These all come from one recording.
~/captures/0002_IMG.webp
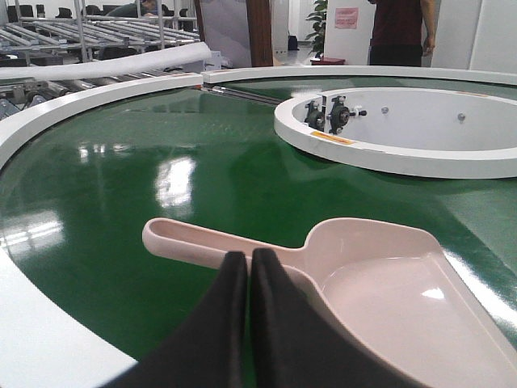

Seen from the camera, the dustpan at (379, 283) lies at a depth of 37.9 cm.
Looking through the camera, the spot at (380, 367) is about 6.8 cm away.
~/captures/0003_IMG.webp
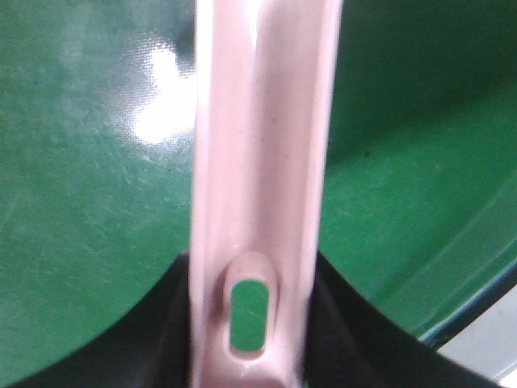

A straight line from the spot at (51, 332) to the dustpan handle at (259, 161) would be 20.8 cm long.
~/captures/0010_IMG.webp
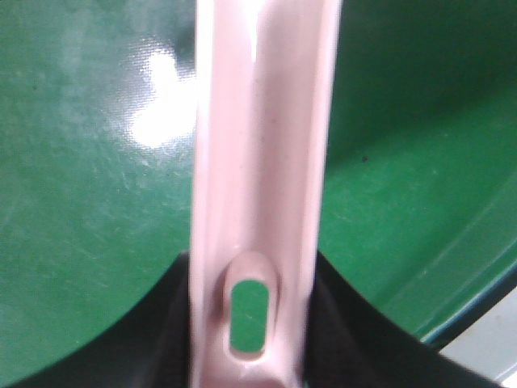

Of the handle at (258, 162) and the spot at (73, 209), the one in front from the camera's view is the handle at (258, 162).
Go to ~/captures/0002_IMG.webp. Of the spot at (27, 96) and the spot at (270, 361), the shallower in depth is the spot at (270, 361).
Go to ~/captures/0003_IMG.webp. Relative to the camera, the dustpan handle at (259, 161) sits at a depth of 11.0 cm.
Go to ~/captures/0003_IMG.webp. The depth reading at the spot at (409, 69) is 15.4 cm.
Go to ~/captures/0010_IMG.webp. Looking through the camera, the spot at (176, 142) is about 17.7 cm away.
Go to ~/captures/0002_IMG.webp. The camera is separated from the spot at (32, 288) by 34.1 cm.
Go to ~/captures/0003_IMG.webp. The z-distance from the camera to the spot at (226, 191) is 11.2 cm.
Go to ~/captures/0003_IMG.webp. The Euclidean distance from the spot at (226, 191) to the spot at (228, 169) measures 0.6 cm.
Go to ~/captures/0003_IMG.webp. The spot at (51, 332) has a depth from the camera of 24.5 cm.
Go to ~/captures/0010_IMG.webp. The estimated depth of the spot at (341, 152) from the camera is 17.3 cm.
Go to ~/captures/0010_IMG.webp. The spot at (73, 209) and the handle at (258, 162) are 12.2 cm apart.
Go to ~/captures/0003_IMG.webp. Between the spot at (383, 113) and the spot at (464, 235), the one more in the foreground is the spot at (383, 113).
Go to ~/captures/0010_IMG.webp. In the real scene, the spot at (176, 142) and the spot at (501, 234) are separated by 15.4 cm, point to point.
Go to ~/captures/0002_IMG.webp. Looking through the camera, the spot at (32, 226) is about 47.9 cm away.
